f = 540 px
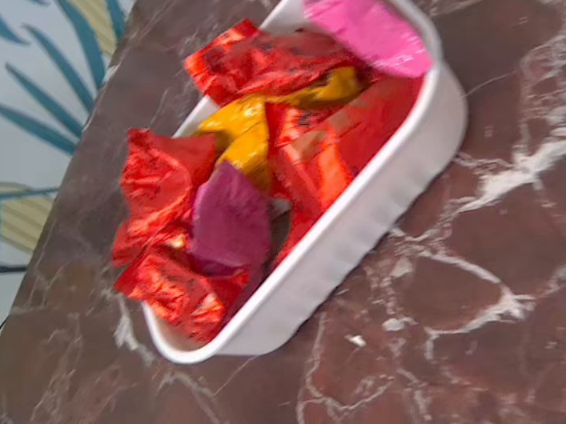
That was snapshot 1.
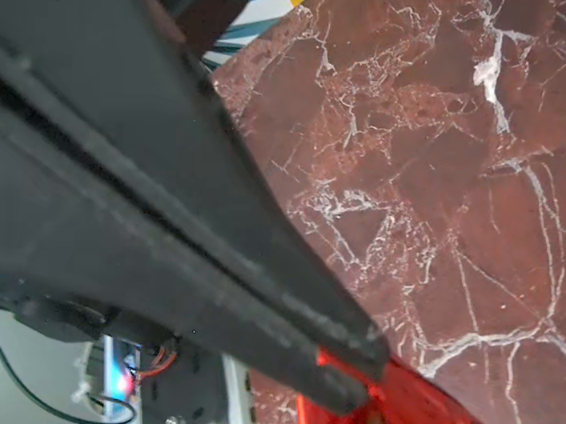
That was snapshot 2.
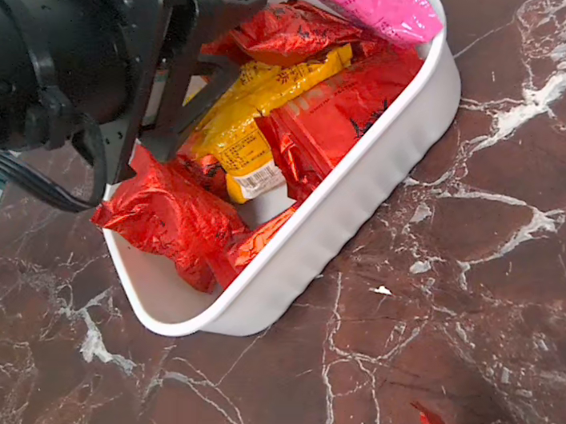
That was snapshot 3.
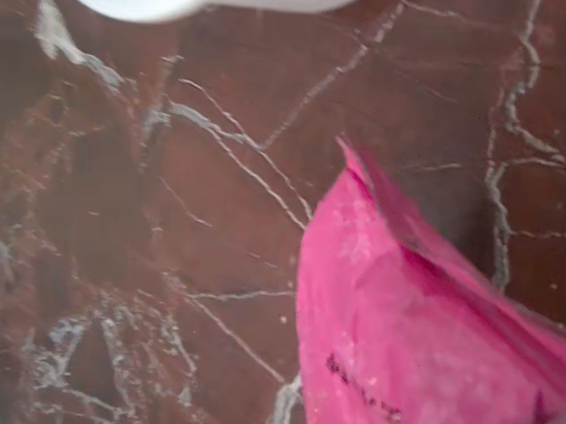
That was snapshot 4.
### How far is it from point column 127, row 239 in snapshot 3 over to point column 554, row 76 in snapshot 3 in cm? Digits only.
28.5

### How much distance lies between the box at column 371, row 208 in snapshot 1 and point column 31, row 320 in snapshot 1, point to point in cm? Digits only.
45.9

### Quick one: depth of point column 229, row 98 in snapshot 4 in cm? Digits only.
19.6

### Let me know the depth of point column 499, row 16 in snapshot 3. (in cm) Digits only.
33.6

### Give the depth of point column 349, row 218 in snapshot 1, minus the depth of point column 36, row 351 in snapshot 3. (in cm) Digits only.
-20.2

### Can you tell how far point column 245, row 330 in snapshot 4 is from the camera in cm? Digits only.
20.5

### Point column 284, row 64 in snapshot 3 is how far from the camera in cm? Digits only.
34.1

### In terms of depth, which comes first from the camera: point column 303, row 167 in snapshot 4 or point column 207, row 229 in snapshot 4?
point column 303, row 167 in snapshot 4

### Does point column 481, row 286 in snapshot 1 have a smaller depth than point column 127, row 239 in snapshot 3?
Yes

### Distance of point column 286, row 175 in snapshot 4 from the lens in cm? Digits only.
18.3

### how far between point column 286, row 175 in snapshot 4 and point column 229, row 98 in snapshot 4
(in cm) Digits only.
3.5

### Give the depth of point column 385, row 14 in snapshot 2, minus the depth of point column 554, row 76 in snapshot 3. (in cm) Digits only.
17.9

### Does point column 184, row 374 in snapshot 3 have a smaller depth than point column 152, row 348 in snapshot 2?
Yes

